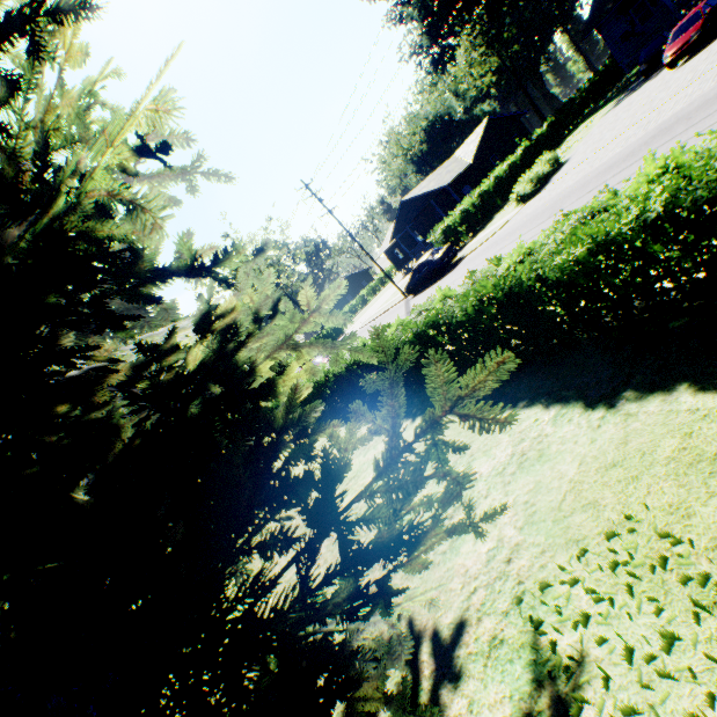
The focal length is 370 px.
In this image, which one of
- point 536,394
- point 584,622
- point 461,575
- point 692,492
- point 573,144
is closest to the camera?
point 584,622

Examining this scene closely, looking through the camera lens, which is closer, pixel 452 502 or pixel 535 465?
pixel 452 502

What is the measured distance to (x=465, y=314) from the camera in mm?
6829

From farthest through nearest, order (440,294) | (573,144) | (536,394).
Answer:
(573,144)
(440,294)
(536,394)

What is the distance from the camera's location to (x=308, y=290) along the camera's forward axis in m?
5.38

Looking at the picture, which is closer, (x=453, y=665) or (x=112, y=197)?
(x=112, y=197)

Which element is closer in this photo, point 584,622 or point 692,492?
point 584,622

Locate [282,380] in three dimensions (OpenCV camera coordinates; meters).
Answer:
(-0.98, 0.28, 4.72)

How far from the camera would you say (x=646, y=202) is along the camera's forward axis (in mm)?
3966

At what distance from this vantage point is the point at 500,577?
3826 millimetres

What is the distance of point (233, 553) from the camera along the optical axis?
2099 mm

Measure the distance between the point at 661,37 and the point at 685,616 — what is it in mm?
36625

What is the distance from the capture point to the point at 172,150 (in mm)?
4485

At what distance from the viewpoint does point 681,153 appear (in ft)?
13.3

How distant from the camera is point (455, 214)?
2875 centimetres

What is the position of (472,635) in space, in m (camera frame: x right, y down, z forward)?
(1.08, 2.64, 3.57)

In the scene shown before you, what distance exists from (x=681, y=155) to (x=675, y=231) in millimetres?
913

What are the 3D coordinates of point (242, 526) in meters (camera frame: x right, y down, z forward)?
(-0.68, 0.98, 2.17)

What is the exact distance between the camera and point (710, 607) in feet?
8.21

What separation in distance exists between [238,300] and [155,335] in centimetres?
128

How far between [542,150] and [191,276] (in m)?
41.5

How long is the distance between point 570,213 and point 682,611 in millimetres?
4872

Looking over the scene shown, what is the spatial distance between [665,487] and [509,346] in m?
3.66
